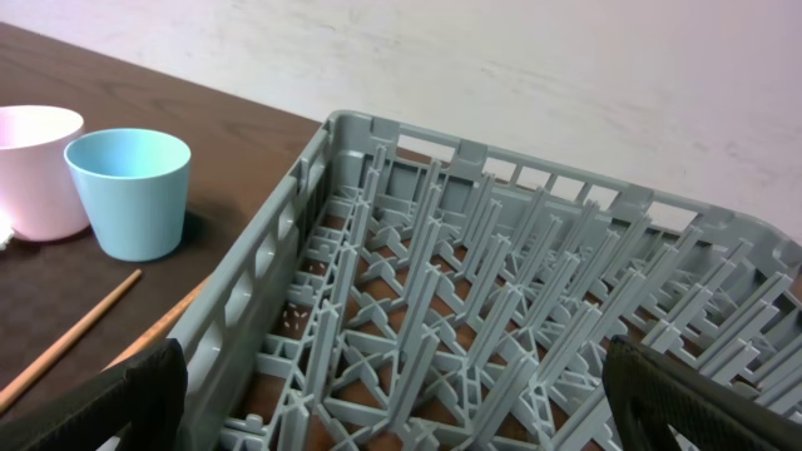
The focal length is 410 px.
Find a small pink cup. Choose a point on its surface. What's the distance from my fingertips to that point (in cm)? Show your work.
Where the fingertips would meet: at (396, 372), depth ≈ 9.5 cm
Small pink cup: at (43, 213), depth ≈ 29.0 cm
Forward = object depth - fingertip depth = 29.0 - 9.5 = 19.5 cm
Right of the fingertips ≈ -25.5 cm
Down from the fingertips ≈ -4.2 cm
Distance = √(forward² + right² + down²) = √(19.5² + (-25.5)² + (-4.2)²) = 32.4 cm
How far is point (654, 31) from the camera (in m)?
0.486
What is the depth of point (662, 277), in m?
0.368
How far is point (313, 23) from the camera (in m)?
0.568
